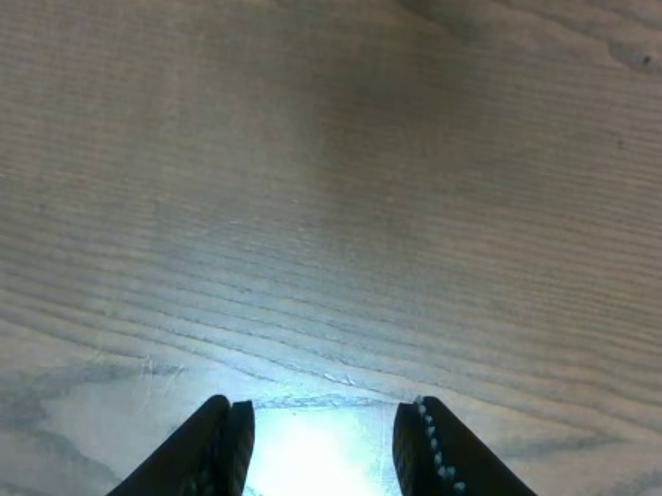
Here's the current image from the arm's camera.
Find the depth of the spot at column 122, row 168.
=> 23cm
Which is nearer in depth, the spot at column 213, row 424 or the spot at column 557, row 17?
=> the spot at column 213, row 424
Please give distance of the spot at column 637, row 207 from the spot at column 213, row 424.
=> 24cm
Tell me if the spot at column 353, row 321 is nearer to the camera than 10cm. (Y/N)
=> N
